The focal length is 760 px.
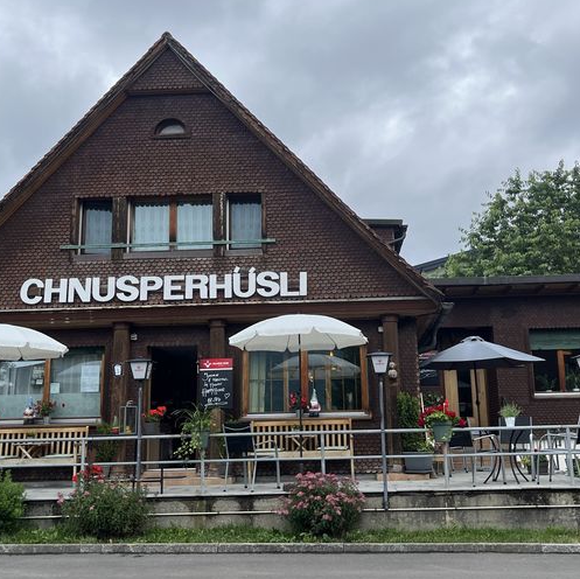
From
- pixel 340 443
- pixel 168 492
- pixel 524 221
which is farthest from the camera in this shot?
pixel 524 221

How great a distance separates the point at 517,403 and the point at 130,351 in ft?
31.3

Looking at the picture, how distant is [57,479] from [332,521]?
638 centimetres

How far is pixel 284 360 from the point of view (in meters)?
14.5

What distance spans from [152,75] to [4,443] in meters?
7.93

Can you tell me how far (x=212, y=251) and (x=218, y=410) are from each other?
10.3 feet

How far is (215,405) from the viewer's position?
44.9ft

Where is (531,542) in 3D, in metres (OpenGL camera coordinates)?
(3.00, -3.14, -9.36)

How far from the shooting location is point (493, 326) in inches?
743

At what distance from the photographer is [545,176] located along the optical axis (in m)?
38.0

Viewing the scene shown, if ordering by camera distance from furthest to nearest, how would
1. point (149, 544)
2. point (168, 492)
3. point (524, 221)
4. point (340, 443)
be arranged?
point (524, 221)
point (340, 443)
point (168, 492)
point (149, 544)

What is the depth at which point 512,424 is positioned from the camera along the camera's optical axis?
12.1 metres

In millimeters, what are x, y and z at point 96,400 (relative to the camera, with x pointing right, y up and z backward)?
(-3701, -2130, -14556)

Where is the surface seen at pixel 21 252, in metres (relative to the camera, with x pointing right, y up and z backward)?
(-5.23, 0.72, -14.86)

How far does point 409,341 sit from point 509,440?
3.29 metres

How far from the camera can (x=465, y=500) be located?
10.3 meters

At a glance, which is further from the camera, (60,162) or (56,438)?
(60,162)

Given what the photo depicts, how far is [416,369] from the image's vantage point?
14.1m

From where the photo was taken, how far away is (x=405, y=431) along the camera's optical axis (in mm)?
10546

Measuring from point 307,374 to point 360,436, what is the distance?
152 cm

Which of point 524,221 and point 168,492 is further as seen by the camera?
point 524,221

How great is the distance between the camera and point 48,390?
14.6 meters
